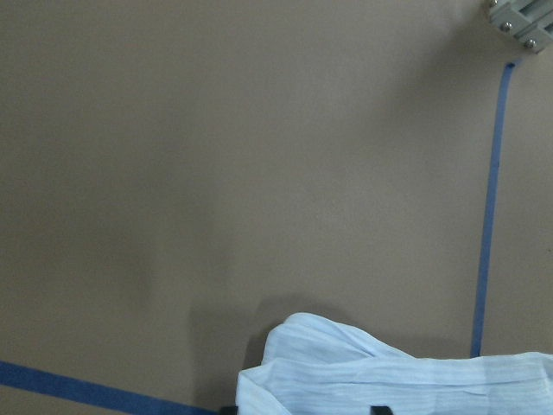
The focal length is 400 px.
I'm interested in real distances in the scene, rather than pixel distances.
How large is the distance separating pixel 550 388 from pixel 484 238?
0.388 ft

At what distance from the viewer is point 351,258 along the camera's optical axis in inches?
10.75

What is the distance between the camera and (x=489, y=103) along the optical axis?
0.35 m

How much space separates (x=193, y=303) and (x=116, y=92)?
0.431 feet

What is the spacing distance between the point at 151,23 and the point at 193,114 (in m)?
0.06

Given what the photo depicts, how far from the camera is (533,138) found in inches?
14.47

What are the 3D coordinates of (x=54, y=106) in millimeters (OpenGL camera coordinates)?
(-123, 57, -222)

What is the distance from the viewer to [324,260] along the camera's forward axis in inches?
10.43

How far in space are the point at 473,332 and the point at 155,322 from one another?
0.23 meters

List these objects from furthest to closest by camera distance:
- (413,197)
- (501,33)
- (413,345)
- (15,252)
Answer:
(501,33) → (413,197) → (413,345) → (15,252)

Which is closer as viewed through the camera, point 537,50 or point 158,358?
point 158,358

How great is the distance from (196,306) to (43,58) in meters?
0.16

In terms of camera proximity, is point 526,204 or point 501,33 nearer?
point 526,204

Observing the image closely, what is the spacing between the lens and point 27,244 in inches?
8.04

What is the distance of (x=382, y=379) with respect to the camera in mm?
247

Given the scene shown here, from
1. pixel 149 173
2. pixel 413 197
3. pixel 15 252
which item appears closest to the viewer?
pixel 15 252

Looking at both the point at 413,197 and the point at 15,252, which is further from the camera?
the point at 413,197

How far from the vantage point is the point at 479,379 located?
27.2 centimetres

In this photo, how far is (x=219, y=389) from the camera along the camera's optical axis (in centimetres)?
22.4

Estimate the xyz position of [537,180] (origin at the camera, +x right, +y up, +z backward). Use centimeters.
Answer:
(23.3, 2.7, -35.9)

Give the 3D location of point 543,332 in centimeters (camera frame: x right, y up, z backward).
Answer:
(21.8, -10.0, -32.6)

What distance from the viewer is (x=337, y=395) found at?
235mm

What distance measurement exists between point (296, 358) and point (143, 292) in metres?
0.09
